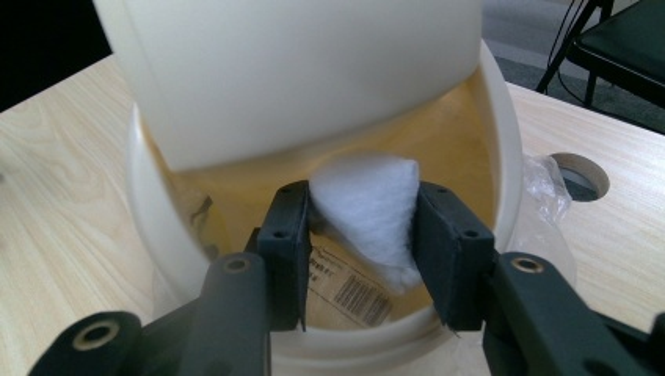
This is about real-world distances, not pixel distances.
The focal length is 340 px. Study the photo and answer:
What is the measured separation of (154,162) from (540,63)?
5.069 feet

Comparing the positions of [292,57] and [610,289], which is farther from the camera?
[610,289]

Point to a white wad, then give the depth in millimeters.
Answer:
[375, 212], 90 millimeters

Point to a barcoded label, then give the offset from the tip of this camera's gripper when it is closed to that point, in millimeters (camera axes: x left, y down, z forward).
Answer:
(356,295), offset (-8, 65, 115)

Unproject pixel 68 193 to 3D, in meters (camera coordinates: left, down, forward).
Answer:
(0.252, 0.006, 0.323)

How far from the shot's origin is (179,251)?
8.5 centimetres

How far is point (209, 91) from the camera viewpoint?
7.5 centimetres

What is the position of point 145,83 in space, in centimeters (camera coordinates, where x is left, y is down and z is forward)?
(4.0, -2.2, 7.2)

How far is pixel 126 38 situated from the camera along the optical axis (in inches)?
2.69

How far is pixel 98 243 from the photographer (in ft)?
0.929

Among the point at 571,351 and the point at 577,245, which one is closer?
the point at 571,351

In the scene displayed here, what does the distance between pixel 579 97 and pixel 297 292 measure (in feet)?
4.617

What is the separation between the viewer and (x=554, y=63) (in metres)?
0.902

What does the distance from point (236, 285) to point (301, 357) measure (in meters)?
0.024

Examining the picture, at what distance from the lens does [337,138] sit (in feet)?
0.293

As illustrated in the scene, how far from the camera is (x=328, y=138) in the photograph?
0.289ft

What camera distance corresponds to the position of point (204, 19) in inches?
2.72

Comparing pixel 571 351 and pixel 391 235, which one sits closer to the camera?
pixel 571 351
